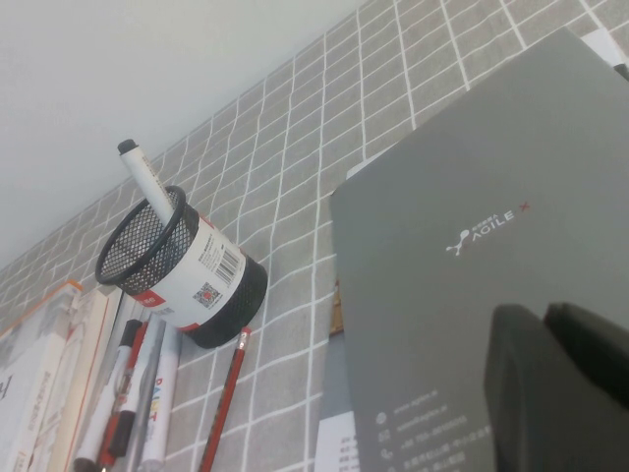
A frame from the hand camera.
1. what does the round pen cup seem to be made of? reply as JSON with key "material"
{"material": "metal mesh"}
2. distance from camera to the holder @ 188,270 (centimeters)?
39.3 cm
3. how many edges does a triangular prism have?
A triangular prism has 9 edges.
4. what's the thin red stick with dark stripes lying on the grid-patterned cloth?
a pencil
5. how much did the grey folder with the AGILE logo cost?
Can't tell, the photo doesn't show its price.
